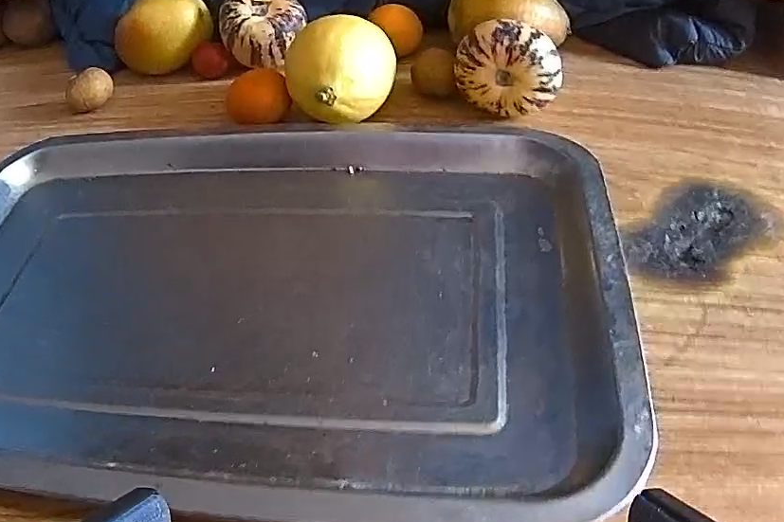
Is the large lemon at (340, 63) too wide for fingers limited to a 10cm opening?

no

Which direction in the image, down or up, should the bare metal tray at (382, 327) be moved toward the striped melon at (509, 71)?

up

As the image shows it, is the striped melon at (509, 71) left or right of the large lemon at (340, 63)?

right

The striped melon at (509, 71) is the target. Which way does the bare metal tray at (382, 327) have to move in the image to reach it, right or left?

right

Moving the large lemon at (340, 63) toward the bare metal tray at (382, 327): up or down, as seen in the picture?

down

